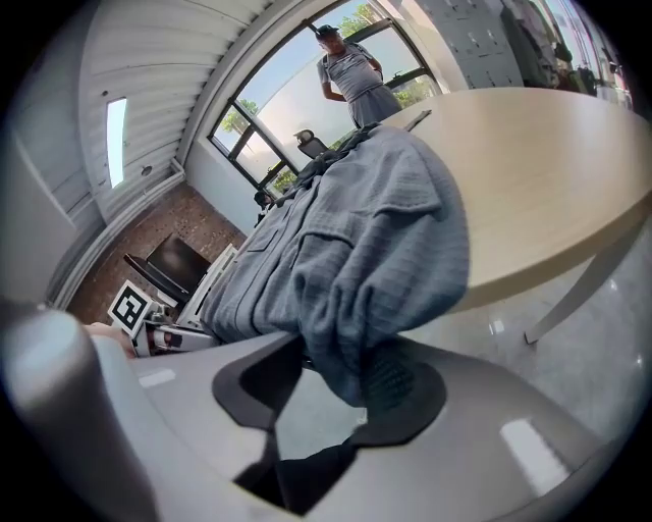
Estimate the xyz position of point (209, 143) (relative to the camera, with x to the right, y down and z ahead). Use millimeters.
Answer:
(-2281, -2150, 2000)

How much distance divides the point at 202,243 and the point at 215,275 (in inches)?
87.71

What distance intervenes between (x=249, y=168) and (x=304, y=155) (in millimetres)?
1144

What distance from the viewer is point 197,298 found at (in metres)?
0.926

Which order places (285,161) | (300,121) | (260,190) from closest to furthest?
(300,121)
(285,161)
(260,190)

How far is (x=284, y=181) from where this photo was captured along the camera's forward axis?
2660 mm

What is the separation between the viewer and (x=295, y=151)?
7.228ft

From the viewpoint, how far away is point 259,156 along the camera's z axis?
2294 mm

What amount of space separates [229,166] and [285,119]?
4.492ft

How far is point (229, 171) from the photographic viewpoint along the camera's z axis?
231.3 centimetres

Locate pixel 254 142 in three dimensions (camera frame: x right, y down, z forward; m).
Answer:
(-1.333, -2.000, 2.102)

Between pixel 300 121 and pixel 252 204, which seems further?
pixel 252 204

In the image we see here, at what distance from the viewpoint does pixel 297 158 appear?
7.521ft

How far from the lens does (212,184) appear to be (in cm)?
247.2

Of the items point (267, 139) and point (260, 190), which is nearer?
point (267, 139)

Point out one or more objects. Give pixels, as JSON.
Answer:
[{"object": "robe", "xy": [358, 233]}]

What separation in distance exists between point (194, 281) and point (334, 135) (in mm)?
2548

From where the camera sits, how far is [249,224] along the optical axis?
10.371ft
